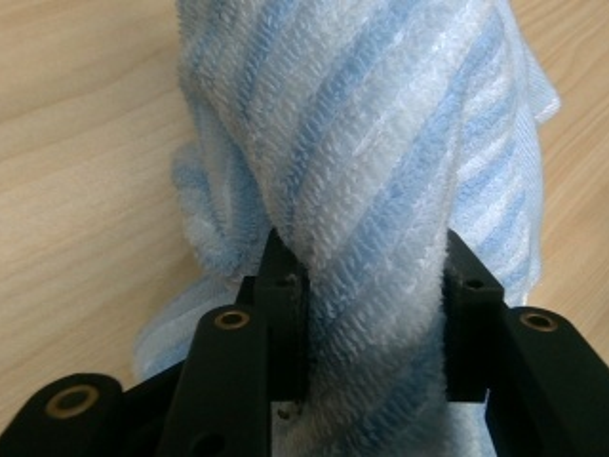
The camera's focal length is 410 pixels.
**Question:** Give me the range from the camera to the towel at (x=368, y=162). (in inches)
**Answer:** About 3.0 inches

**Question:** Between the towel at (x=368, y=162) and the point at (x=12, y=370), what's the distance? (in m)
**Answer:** About 0.142 meters

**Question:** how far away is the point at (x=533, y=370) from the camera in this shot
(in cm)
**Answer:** About 5.7 centimeters

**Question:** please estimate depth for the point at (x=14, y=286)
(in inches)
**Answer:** About 5.9 inches

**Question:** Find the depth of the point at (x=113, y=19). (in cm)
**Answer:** About 18.2 centimeters

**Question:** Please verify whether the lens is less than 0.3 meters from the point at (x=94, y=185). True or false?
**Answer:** True

